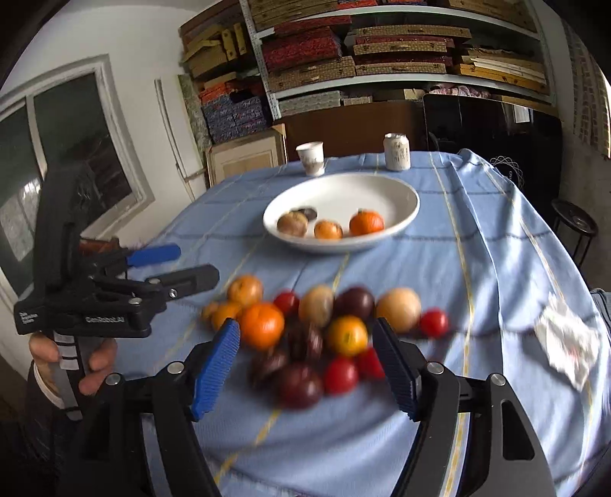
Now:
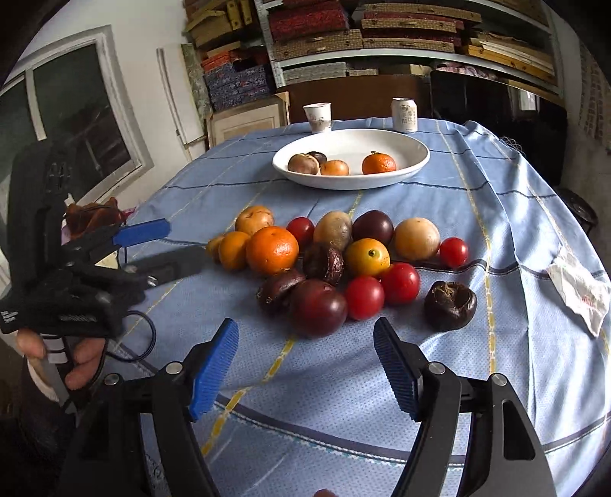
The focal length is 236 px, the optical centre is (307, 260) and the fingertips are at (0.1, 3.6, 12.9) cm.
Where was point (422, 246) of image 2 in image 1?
[401, 321]
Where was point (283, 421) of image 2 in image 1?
[269, 480]
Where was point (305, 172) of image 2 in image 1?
[294, 233]
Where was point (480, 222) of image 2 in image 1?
[467, 280]
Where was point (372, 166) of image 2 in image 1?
[359, 227]
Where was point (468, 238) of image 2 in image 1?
[451, 304]
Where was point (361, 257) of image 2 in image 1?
[339, 340]
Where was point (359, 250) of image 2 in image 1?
[337, 334]
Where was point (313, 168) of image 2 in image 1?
[301, 229]
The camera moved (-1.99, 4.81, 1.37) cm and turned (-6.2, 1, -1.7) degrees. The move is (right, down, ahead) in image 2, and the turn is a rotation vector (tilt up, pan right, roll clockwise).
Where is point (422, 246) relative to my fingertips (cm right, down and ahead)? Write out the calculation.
Match in image 1: (401, 321)
Lens distortion: too large to triangulate
Depth by eye ≈ 18.8 cm
Right of the camera ≈ 10.0 cm
Down from the camera ≈ -1.2 cm
Offset = (right, down, depth) - fingertips = (10.0, -1.2, 18.8) - (0.1, 3.6, 12.9) = (9.9, -4.8, 5.9) cm
Between the fingers? no
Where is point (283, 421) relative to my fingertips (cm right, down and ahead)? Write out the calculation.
Match in image 1: (269, 480)
Lens distortion: too large to triangulate
Depth by eye ≈ 11.0 cm
Right of the camera ≈ -1.3 cm
Down from the camera ≈ 9.1 cm
Offset = (right, down, depth) - fingertips = (-1.3, 9.1, 11.0) - (0.1, 3.6, 12.9) = (-1.4, 5.5, -1.9) cm
Between the fingers? no
